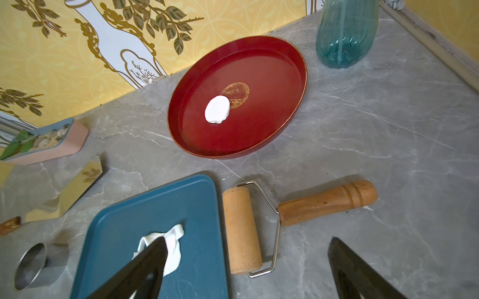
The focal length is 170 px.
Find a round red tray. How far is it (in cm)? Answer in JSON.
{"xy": [255, 71], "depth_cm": 38.2}
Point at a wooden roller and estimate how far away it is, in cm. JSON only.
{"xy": [356, 194], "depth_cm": 19.7}
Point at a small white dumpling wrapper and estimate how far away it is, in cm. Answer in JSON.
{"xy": [217, 111], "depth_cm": 35.5}
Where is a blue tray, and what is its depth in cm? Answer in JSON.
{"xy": [183, 202], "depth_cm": 29.2}
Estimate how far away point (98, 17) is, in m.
0.396
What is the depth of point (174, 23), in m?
0.426
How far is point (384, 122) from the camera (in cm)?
25.0
